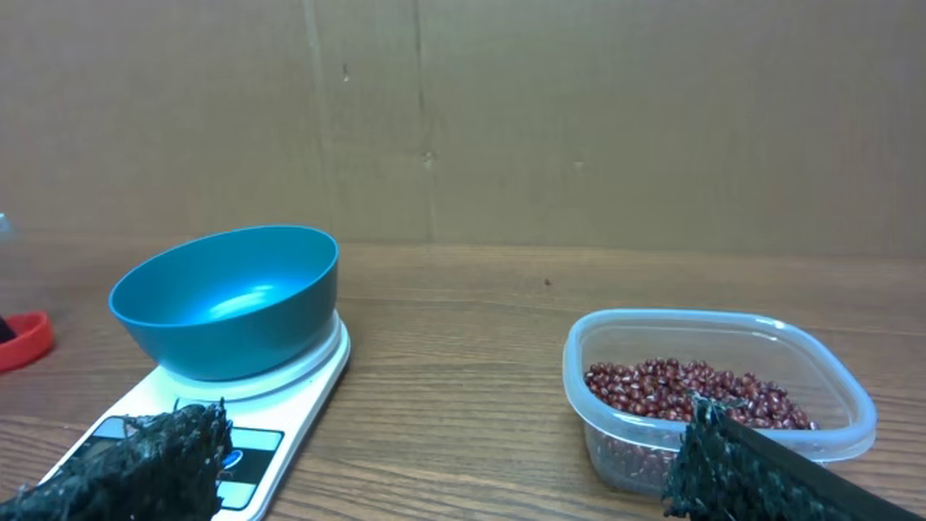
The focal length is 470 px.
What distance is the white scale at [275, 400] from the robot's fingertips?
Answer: 11.4 in
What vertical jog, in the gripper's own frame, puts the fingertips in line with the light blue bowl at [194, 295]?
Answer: 5.2 in down
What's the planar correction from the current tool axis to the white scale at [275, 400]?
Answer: 5.3 in left and 6.5 in down
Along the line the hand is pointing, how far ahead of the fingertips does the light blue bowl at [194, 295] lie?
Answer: 11.5 in
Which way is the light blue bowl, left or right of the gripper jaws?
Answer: Left
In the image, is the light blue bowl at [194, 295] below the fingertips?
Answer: No
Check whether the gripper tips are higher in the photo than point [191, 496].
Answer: Yes
